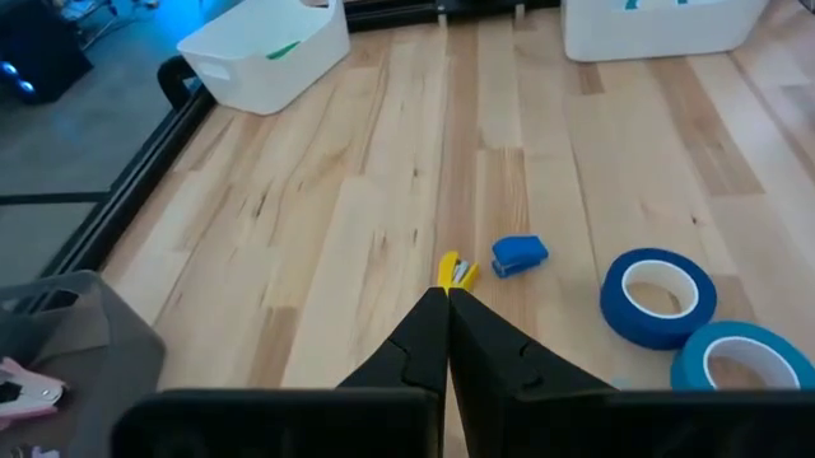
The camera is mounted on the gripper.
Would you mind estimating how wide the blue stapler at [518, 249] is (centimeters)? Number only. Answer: 3
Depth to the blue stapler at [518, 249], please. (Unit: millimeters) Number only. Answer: 298
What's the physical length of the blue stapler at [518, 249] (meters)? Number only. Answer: 0.04
